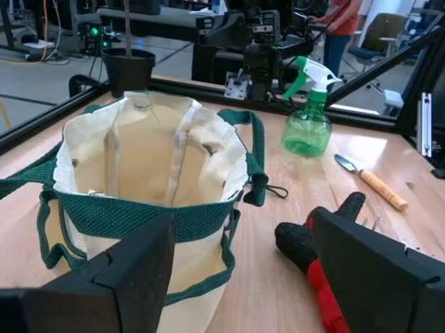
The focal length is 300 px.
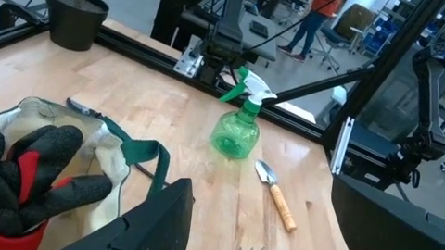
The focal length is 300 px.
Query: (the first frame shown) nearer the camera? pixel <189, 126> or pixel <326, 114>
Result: pixel <189, 126>
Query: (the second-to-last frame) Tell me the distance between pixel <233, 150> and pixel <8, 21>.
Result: ~539.7 cm
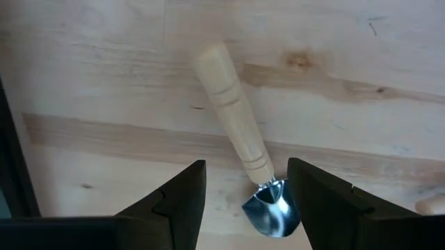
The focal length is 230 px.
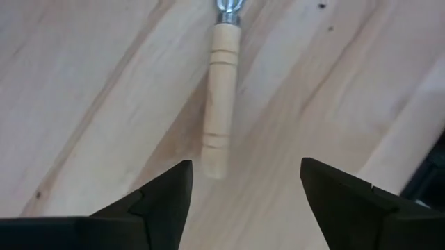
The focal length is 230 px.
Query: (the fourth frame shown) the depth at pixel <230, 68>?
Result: ~13.6 cm
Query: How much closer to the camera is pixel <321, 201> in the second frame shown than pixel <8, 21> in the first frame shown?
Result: 356.4 cm
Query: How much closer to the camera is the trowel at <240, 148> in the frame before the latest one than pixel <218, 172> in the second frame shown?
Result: 40.3 cm
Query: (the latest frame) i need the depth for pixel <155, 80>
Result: ~14.1 cm
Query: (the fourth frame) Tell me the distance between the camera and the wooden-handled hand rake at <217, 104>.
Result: ~13.6 cm
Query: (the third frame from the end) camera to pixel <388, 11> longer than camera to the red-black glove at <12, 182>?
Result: yes
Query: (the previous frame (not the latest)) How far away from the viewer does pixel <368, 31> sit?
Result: ~11.9 cm
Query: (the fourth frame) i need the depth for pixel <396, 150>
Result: ~17.7 cm
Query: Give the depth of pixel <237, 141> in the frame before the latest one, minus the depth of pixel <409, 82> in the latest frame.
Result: -3.7 cm
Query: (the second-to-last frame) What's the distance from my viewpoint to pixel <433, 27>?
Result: ~12.0 cm
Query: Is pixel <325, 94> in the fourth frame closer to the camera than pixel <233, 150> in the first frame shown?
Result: yes
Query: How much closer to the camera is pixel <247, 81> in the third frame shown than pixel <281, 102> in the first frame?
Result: 64.3 cm
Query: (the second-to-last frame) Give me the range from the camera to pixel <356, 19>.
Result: ~11.5 cm
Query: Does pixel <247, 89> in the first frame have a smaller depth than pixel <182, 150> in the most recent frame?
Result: no
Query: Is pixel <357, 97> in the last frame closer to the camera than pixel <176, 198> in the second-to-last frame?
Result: no
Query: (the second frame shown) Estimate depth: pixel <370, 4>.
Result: ~488.9 cm
